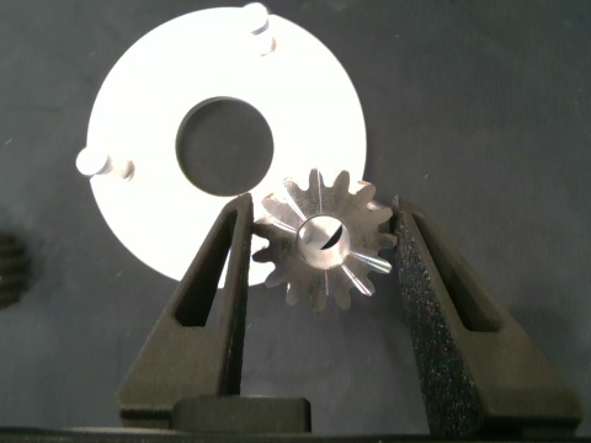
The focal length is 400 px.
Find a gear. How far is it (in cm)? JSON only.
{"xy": [319, 225], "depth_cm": 11.7}
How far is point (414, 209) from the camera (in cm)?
10.7
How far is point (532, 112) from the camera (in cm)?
19.8
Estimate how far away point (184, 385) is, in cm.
6.6
